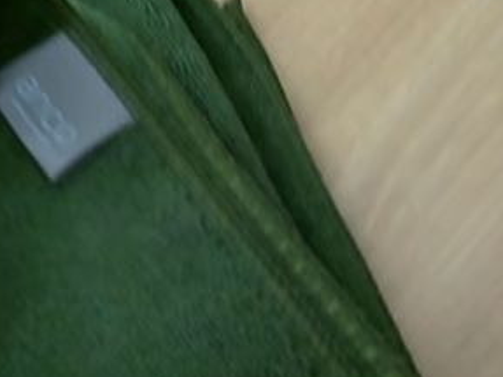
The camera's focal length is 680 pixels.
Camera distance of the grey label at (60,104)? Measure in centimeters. It's roughly 16.1 cm from the lens.
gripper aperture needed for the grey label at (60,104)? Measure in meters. Approximately 0.025 m.
